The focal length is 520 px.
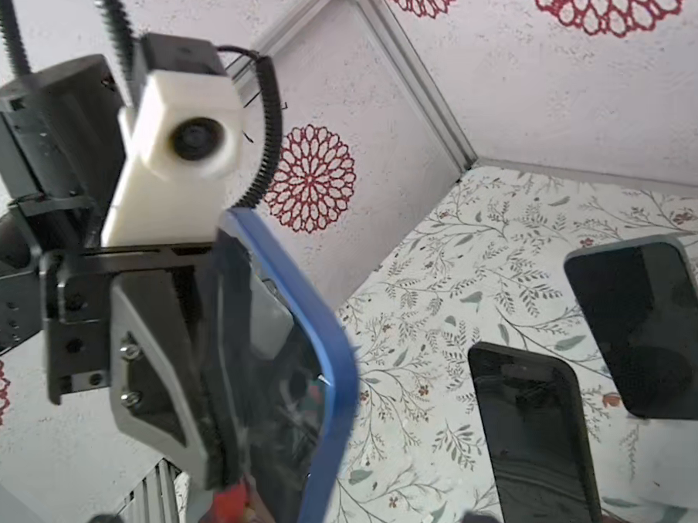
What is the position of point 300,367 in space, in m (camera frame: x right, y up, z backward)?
(-0.011, -0.021, -0.110)

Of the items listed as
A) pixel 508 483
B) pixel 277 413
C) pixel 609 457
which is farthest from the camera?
pixel 609 457

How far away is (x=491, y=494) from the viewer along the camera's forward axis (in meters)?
0.498

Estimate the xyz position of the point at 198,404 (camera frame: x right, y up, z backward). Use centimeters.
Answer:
(-5.0, -4.4, -16.6)

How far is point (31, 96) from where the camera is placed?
0.224 m

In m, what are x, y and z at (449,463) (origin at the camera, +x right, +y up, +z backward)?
(0.098, -0.191, -0.544)

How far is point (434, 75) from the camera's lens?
2.845 ft

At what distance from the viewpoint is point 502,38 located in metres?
0.687

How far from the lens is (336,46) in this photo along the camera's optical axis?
82.9 centimetres

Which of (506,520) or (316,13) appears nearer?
(506,520)

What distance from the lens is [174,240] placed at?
217 millimetres

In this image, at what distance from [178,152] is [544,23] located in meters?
0.563

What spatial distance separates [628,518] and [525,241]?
0.350 metres

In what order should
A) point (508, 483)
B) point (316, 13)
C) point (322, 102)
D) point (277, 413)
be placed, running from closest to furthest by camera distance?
point (277, 413) < point (508, 483) < point (316, 13) < point (322, 102)

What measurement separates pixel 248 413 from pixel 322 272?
783mm

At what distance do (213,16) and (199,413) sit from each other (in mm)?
702

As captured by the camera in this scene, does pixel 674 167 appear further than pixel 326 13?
No

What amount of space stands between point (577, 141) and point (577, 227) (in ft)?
0.425

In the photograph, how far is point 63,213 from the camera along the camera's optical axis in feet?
0.852

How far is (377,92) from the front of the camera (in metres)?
0.880

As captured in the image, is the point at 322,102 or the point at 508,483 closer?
the point at 508,483

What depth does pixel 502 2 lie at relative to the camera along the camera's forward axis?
2.099 feet

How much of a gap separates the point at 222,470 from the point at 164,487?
2.487ft
